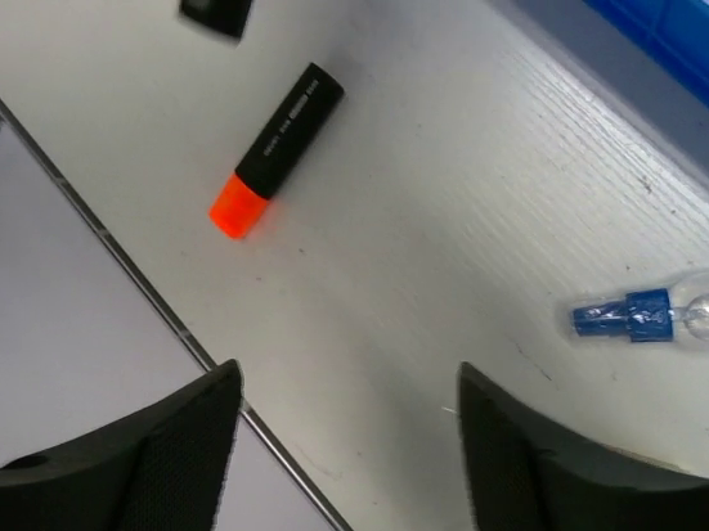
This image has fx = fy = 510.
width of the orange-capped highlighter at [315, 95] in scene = 1 inch
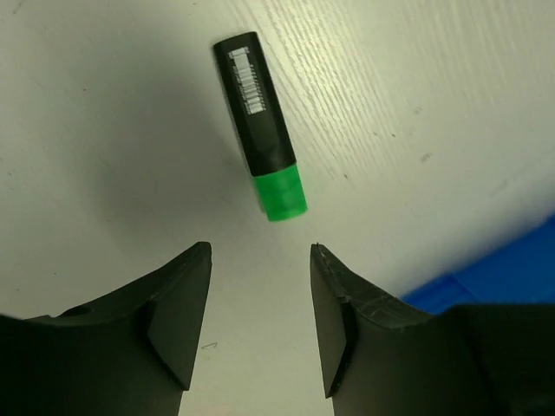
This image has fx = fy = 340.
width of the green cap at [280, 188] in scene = 1 inch
